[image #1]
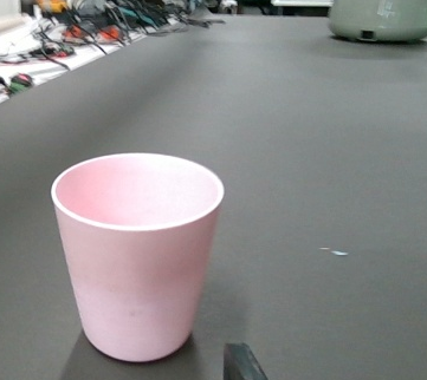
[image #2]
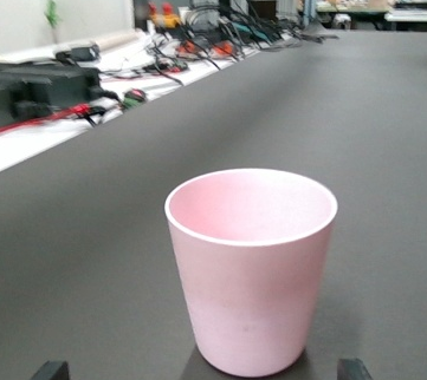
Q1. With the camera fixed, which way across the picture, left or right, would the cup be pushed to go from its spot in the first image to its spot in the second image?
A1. right

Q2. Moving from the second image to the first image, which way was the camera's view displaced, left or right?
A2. right

